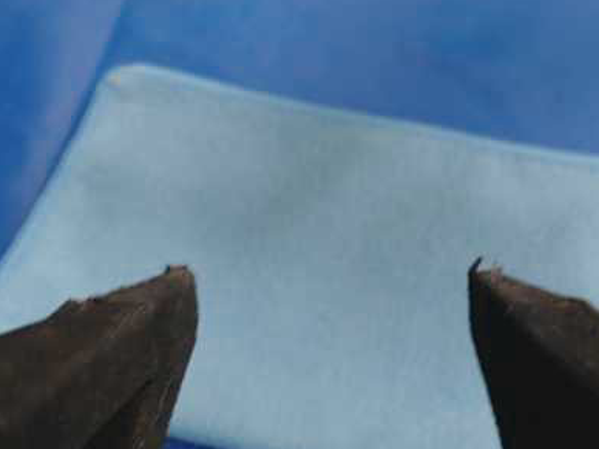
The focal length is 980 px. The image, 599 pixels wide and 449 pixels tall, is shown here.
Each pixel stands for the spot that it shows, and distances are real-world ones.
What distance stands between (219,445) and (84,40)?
0.20 metres

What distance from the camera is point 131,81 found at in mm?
401

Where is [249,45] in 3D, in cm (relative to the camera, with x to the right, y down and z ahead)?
(-2.1, -7.5, 41.4)

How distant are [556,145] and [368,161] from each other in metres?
0.07

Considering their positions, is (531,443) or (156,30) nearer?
(531,443)

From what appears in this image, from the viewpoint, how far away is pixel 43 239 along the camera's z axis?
35.2 cm

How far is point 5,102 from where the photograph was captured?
397 millimetres

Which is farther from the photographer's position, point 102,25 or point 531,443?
point 102,25

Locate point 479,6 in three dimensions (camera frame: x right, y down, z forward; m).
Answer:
(0.078, -0.094, 0.427)

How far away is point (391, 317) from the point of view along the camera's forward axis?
32.6 cm

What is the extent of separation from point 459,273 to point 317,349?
0.06 meters

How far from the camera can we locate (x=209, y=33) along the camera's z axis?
42.0 centimetres

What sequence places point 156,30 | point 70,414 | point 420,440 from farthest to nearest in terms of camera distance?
point 156,30
point 420,440
point 70,414

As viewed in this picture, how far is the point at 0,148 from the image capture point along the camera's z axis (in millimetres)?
381

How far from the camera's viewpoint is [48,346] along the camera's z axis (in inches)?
4.15

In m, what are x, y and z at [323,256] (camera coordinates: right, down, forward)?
(0.008, 0.011, 0.343)

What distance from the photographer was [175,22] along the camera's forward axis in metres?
0.42

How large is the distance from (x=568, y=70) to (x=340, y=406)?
181mm

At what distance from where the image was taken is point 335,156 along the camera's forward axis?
37.3 centimetres

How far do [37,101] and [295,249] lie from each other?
12.9 cm

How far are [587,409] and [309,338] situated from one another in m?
0.23

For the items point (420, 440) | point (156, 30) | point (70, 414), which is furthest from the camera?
point (156, 30)
